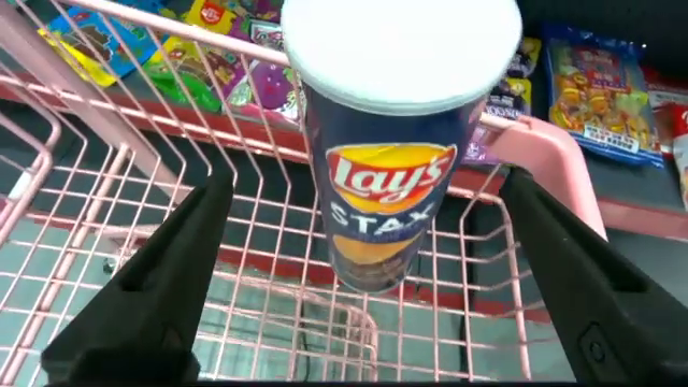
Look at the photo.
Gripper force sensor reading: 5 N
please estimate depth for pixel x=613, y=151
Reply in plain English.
The distance from the camera to pixel x=613, y=151 is 45.9 centimeters.
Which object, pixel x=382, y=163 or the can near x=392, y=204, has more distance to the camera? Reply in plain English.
Between pixel x=382, y=163 and the can near x=392, y=204, the object deeper in the scene is the can near x=392, y=204.
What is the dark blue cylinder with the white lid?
A Lay's Stax chip canister
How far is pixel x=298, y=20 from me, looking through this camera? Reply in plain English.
Along the camera's viewing axis, pixel x=298, y=20 is 10.5 centimeters out.
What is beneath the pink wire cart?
A grey floor
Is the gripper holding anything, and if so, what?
Yes, a canister of Lay's Stax
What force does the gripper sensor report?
5 N
